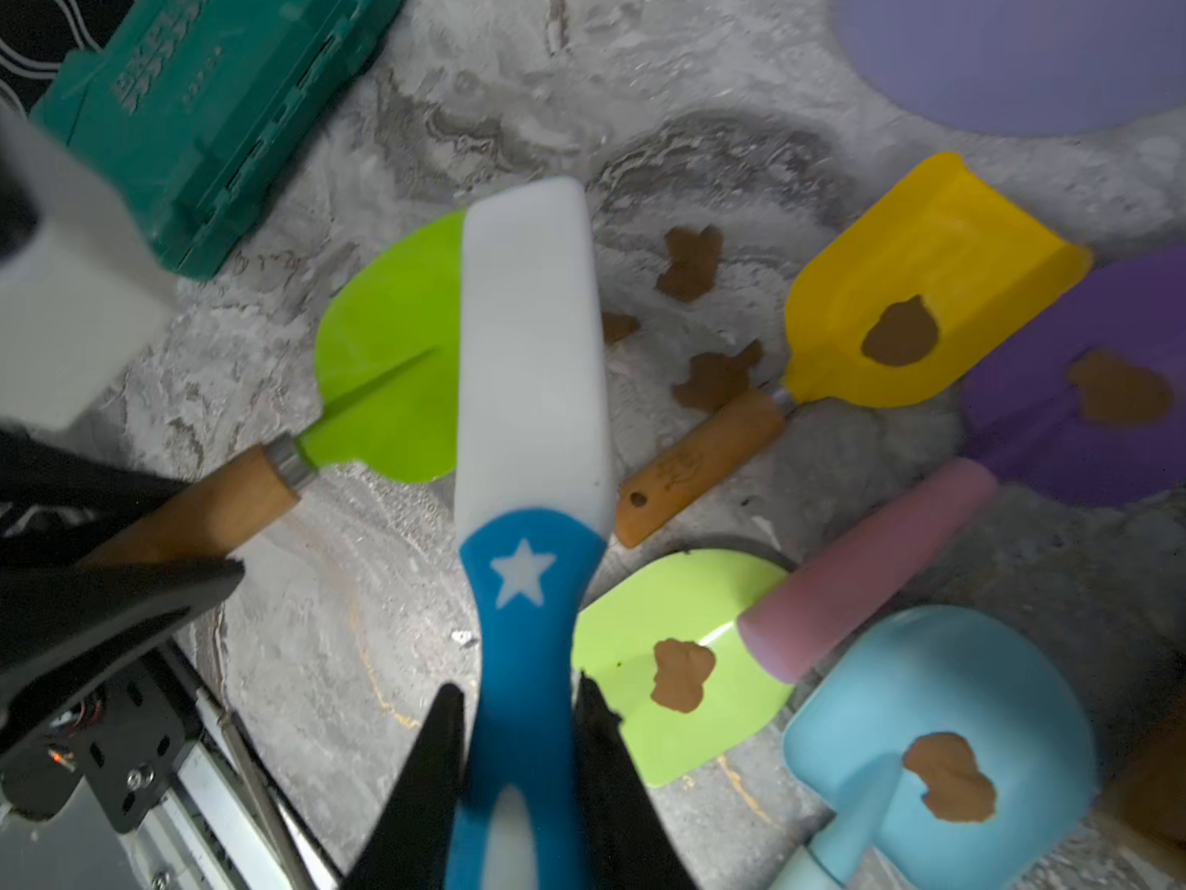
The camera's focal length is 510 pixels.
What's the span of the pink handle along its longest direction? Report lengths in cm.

around 10 centimeters

